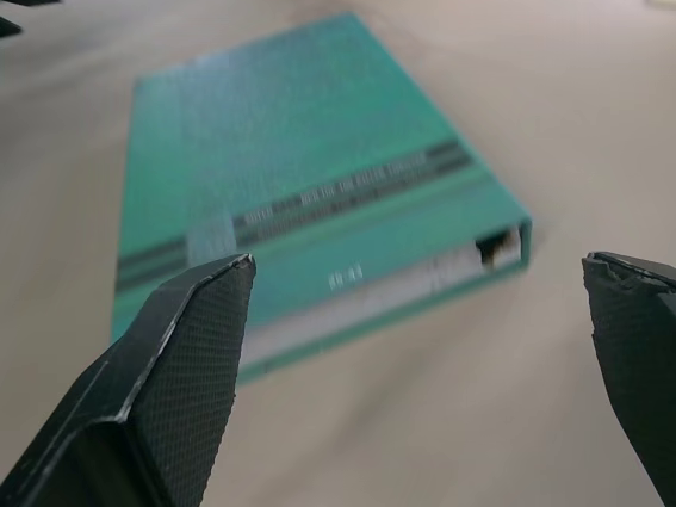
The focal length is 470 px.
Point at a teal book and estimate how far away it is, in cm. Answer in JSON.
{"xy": [290, 148], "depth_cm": 23.6}
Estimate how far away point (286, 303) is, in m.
0.169
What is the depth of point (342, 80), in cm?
27.2
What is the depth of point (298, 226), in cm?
19.7
